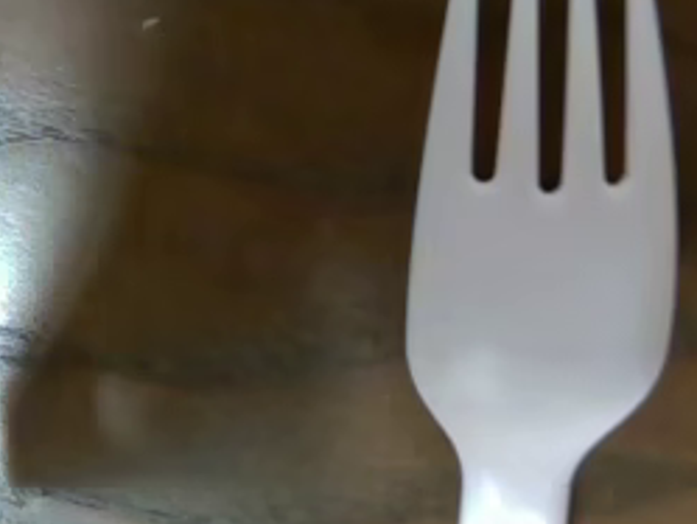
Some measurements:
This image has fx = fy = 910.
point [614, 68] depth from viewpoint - 8.9 centimeters
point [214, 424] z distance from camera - 10.6 centimeters
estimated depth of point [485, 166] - 9.0 centimeters
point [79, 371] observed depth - 10.4 centimeters
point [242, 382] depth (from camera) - 10.4 centimeters
